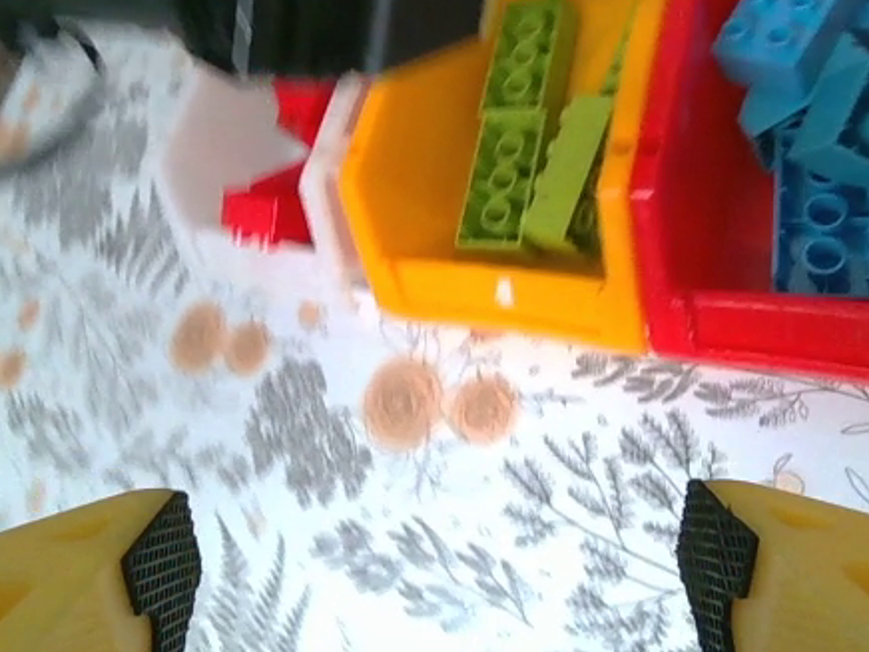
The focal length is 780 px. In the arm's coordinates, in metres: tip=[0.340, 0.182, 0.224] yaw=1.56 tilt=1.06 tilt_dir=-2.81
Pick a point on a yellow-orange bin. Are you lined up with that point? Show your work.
Yellow-orange bin: at (483, 288)
Where the gripper would land if lowered straight down: (766, 608)
Error right in the picture ≈ -0.073 m
Error up in the picture ≈ 0.115 m
Picture right, in the arm's axes = (cos(yaw), sin(yaw)) = (cos(1.56), sin(1.56)) = (0.011, 1.000)
Picture up, in the arm's axes = (-sin(yaw), cos(yaw)) = (-1.000, 0.011)
Move = error right × picture right + error up × picture up = -0.073 × (0.011, 1.000) + 0.115 × (-1.000, 0.011) = (-0.116, -0.072) m
Target = tip + move = (0.340, 0.182) + (-0.116, -0.072) = (0.224, 0.110) m
Length of the move = √((-0.116)² + (-0.072)²) = 0.137 m
Lined up (within 0.02 m)? 0.137 ≥ 0.02, so no
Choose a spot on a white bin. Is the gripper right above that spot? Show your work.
White bin: at (327, 156)
Where the gripper would land if lowered straight down: (766, 608)
Error right in the picture ≈ -0.123 m
Error up in the picture ≈ 0.172 m
Picture right, in the arm's axes = (cos(yaw), sin(yaw)) = (cos(1.56), sin(1.56)) = (0.011, 1.000)
Picture up, in the arm's axes = (-sin(yaw), cos(yaw)) = (-1.000, 0.011)
Move = error right × picture right + error up × picture up = -0.123 × (0.011, 1.000) + 0.172 × (-1.000, 0.011) = (-0.173, -0.121) m
Target = tip + move = (0.340, 0.182) + (-0.173, -0.121) = (0.167, 0.061) m
Length of the move = √((-0.173)² + (-0.121)²) = 0.211 m
Lined up (within 0.02 m)? 0.211 ≥ 0.02, so no
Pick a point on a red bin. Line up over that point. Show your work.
Red bin: at (822, 326)
Where the gripper would land if lowered straight down: (766, 608)
Error right in the picture ≈ 0.040 m
Error up in the picture ≈ 0.073 m
Picture right, in the arm's axes = (cos(yaw), sin(yaw)) = (cos(1.56), sin(1.56)) = (0.011, 1.000)
Picture up, in the arm's axes = (-sin(yaw), cos(yaw)) = (-1.000, 0.011)
Move = error right × picture right + error up × picture up = 0.040 × (0.011, 1.000) + 0.073 × (-1.000, 0.011) = (-0.073, 0.041) m
Target = tip + move = (0.340, 0.182) + (-0.073, 0.041) = (0.267, 0.223) m
Length of the move = √((-0.073)² + 0.041²) = 0.084 m
Lined up already (within 0.02 m)? 0.084 ≥ 0.02, so no
